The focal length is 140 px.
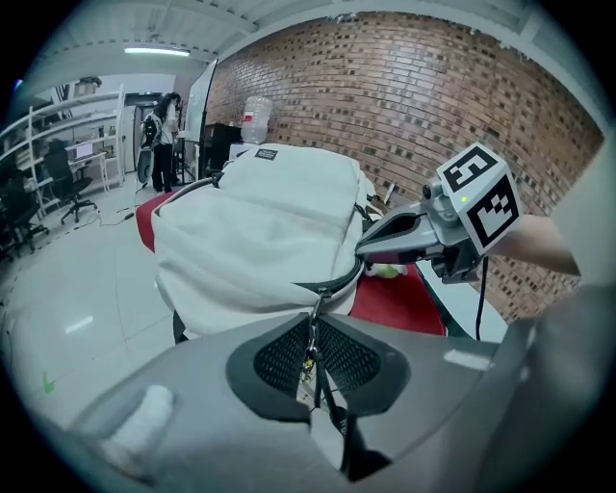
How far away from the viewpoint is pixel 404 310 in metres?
0.17

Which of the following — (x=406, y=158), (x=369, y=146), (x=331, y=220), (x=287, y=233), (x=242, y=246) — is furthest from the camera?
(x=369, y=146)

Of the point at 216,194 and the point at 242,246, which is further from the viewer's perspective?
the point at 216,194

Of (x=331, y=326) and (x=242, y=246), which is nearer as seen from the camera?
(x=331, y=326)

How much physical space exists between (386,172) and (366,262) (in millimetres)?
978

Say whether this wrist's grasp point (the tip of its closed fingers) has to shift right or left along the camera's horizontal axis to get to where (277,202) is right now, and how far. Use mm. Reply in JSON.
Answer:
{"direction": "left", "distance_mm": 57}

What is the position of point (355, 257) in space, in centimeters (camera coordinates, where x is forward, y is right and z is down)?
(19.0, 6.1, 2.1)

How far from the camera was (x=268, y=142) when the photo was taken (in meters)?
1.36

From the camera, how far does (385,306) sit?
0.17 m

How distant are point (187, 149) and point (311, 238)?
2.69 metres

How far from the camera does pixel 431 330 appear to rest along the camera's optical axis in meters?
0.15

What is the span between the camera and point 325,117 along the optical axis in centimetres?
96.2

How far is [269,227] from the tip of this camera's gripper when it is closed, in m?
0.12

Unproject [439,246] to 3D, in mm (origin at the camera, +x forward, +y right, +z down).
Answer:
(124, 136, 6)

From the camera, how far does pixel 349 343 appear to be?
0.225ft

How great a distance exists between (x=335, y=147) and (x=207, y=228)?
117.9cm

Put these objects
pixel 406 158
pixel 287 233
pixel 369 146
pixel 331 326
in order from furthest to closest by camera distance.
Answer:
pixel 369 146, pixel 406 158, pixel 287 233, pixel 331 326

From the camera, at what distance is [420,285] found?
222 mm

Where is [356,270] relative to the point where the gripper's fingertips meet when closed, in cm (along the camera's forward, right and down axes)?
(5.8, 4.7, -1.9)

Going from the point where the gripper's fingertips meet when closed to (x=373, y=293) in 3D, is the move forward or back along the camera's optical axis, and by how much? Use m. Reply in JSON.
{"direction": "forward", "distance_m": 0.072}

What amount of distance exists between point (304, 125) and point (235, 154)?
687 millimetres

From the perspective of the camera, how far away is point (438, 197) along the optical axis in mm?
130

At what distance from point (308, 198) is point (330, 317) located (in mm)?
185

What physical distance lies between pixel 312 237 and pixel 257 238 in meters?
0.07

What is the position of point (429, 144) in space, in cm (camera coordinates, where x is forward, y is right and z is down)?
(66.4, 75.8, -61.7)

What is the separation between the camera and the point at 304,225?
20.3 cm

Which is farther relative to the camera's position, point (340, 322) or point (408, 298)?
point (408, 298)
